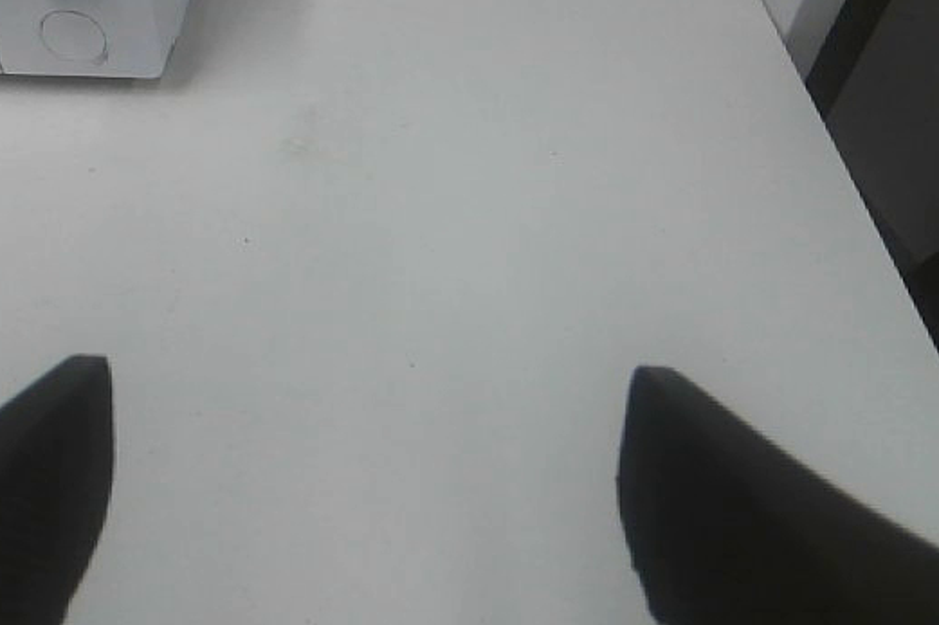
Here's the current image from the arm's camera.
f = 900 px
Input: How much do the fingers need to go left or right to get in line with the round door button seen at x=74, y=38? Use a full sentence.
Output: I need to move sideways to line up with the round door button seen at x=74, y=38, and the move is 160 millimeters to the left.
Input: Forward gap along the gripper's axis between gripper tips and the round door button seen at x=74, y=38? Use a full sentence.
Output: To be level with the round door button seen at x=74, y=38, the gripper must still advance 401 millimeters.
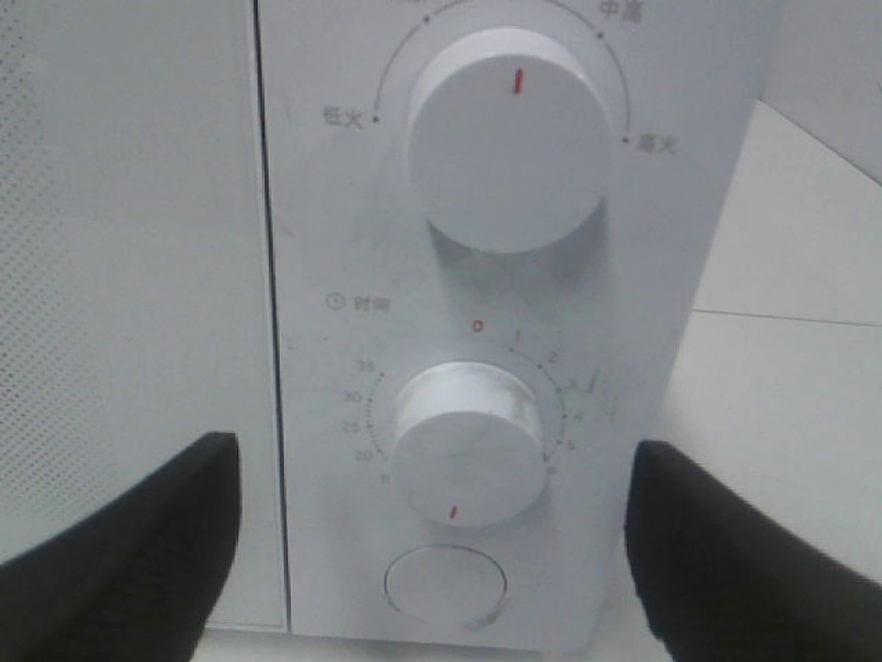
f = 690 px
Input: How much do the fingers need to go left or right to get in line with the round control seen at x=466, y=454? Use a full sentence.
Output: I need to move sideways to line up with the round control seen at x=466, y=454, and the move is 6 millimeters to the right.
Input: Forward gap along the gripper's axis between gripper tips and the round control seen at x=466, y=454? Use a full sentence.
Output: To be level with the round control seen at x=466, y=454, the gripper must still advance 31 millimeters.
